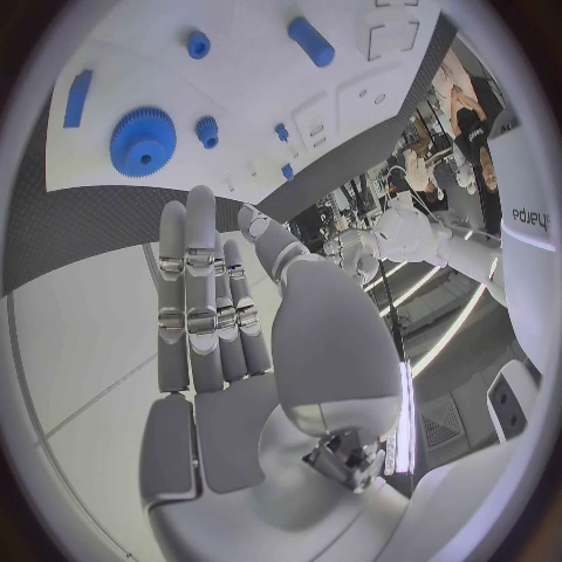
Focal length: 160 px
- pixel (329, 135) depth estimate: 9 inches
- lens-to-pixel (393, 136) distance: 12 inches
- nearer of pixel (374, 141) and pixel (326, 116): pixel (326, 116)
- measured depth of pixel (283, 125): 7 inches
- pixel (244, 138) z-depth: 7 inches
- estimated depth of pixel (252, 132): 7 inches
